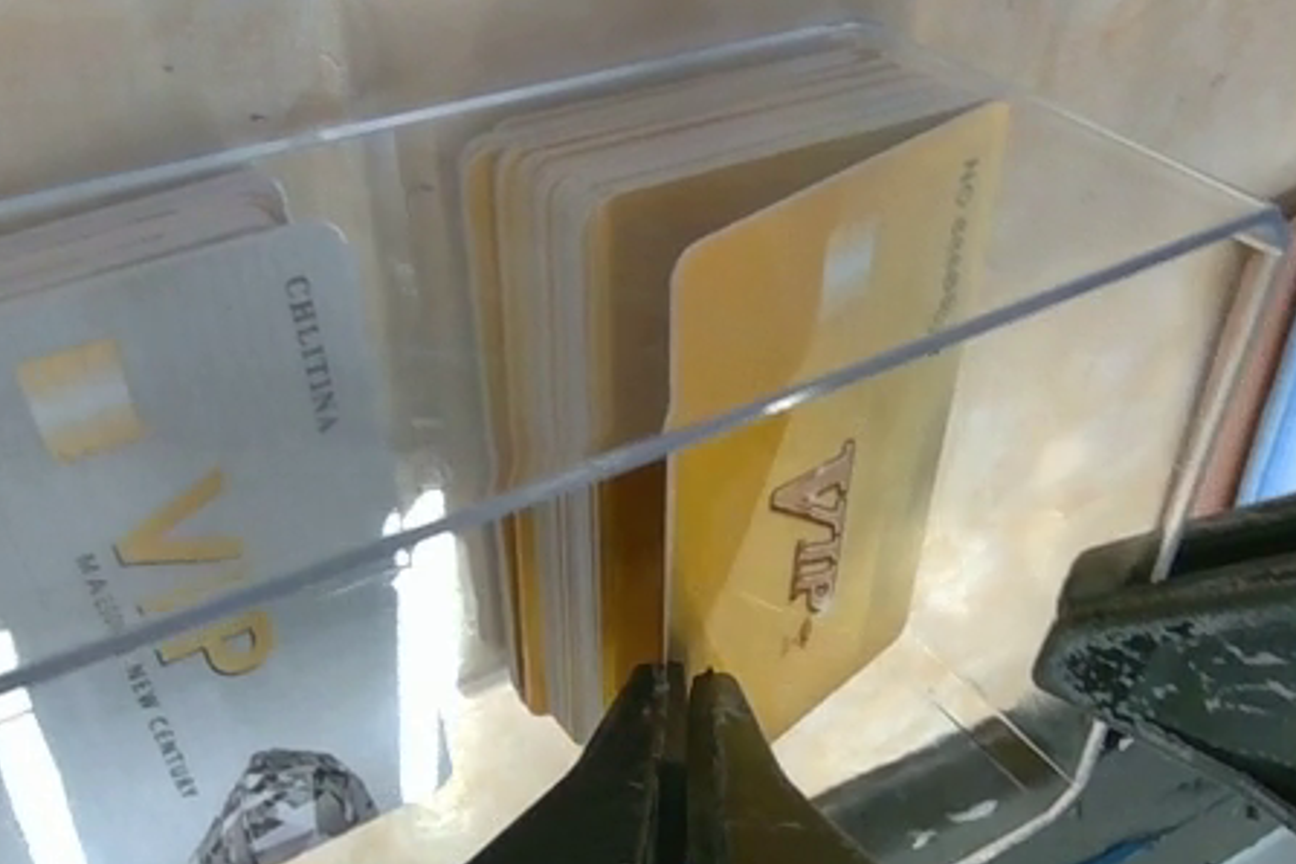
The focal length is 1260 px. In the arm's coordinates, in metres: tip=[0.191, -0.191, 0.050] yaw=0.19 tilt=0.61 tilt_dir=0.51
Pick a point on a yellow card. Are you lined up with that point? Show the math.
Yellow card: pixel (810, 288)
Where the gripper would land if lowered vertically: (528, 533)
Error right in the picture ≈ 0.019 m
Error up in the picture ≈ 0.047 m
Picture right, in the arm's axes = (cos(yaw), sin(yaw)) = (cos(0.19), sin(0.19)) = (0.982, 0.189)
Picture up, in the arm's axes = (-sin(yaw), cos(yaw)) = (-0.189, 0.982)
Move = error right · picture right + error up · picture up = 0.019 · (0.982, 0.189) + 0.047 · (-0.189, 0.982) = (0.010, 0.050) m
New position = tip + move = (0.191, -0.191) + (0.010, 0.050) = (0.201, -0.141) m
Length of the move = √(0.010² + 0.050²) = 0.051 m
Lined up (within 0.02 m)? 0.051 ≥ 0.02, so no
